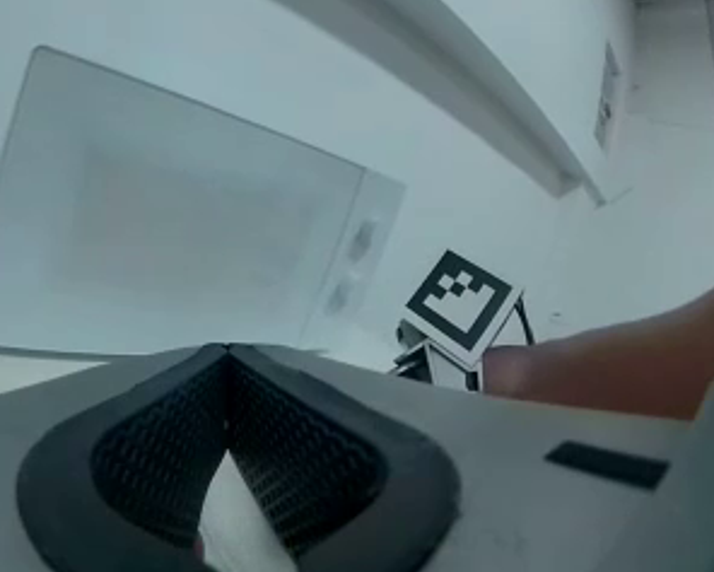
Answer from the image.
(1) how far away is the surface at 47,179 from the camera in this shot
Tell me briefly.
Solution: Approximately 18.2 cm.
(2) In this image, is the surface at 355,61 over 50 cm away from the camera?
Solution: yes
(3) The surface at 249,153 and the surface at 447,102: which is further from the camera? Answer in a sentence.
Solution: That's the surface at 447,102.
